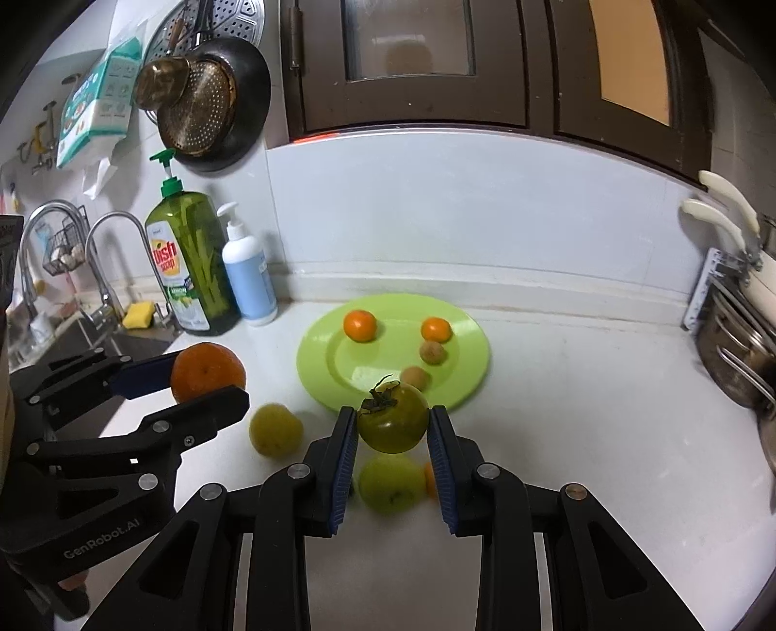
- A horizontal line sweeps down the photo from the top edge. Which of the yellow fruit at (276, 432) or the green soap bottle at (184, 233) does it touch first?
- The green soap bottle
- If the image were flipped left-to-right, on which side of the green tomato at (392, 423) would the green soap bottle at (184, 233) be, left or right?
- Right
- If the green tomato at (392, 423) were exchanged with the orange fruit at (203, 369), would the green tomato at (392, 423) have to travel rightward in the camera's view?
- No
- Would the centre of the photo get closer to the orange fruit at (203, 369) if the orange fruit at (203, 369) were nudged slightly rightward?
- Yes
- Is the strip of image to the left of the green soap bottle at (184, 233) wider than the strip to its right?
- No
